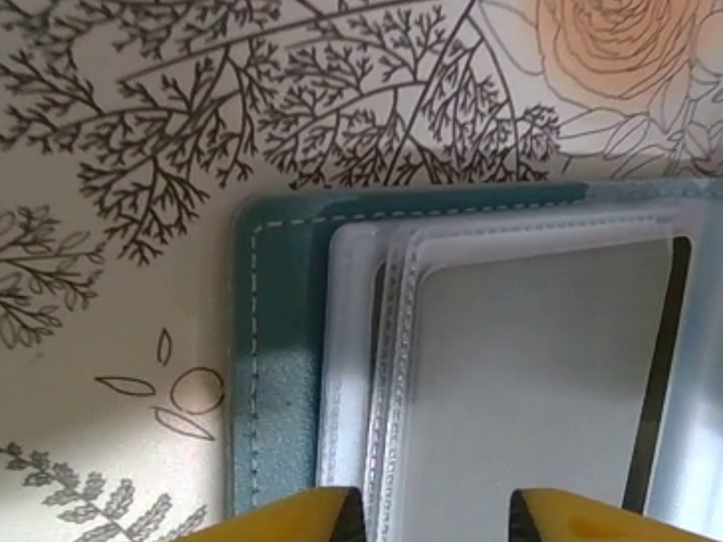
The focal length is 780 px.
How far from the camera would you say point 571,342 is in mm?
122

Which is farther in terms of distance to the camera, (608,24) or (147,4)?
(608,24)

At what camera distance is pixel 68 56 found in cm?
8.9

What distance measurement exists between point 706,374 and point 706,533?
3.4cm

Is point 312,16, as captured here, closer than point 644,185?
Yes

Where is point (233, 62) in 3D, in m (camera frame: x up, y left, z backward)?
(0.026, 0.016, -0.096)

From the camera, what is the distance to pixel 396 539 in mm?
120

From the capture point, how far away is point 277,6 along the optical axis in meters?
0.096

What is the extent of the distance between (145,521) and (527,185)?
0.075 meters

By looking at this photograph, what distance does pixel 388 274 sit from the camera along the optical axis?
0.342ft

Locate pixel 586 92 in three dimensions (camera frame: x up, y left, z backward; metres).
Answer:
(0.029, -0.036, -0.121)

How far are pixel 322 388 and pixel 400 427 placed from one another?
0.042ft

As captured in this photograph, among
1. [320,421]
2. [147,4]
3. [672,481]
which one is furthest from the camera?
[672,481]

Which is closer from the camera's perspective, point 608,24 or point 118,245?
point 118,245

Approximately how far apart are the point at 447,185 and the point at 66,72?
2.13 inches

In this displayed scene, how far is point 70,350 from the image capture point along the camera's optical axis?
0.328 ft

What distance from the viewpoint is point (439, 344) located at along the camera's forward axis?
0.111 meters

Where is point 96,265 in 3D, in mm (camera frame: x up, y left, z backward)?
(1, 32, -98)

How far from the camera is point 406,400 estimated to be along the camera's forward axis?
11.1 centimetres

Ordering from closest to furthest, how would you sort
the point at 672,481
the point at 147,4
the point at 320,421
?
1. the point at 147,4
2. the point at 320,421
3. the point at 672,481

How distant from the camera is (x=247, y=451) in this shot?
11.0 cm

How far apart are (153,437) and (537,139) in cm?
7.2

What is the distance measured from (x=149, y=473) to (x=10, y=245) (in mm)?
37
